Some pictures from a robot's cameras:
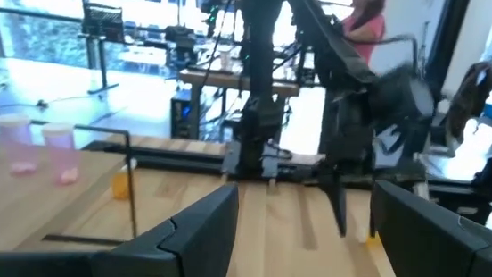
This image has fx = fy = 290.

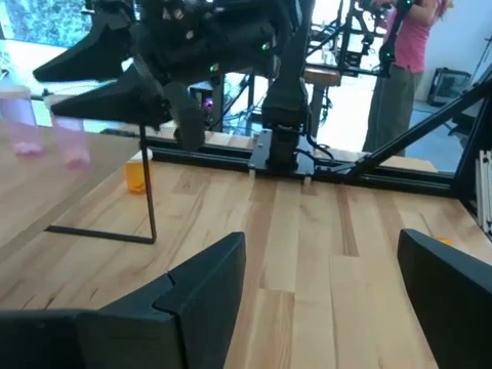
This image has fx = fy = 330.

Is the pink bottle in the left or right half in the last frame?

left

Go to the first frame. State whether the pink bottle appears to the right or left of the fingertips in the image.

left

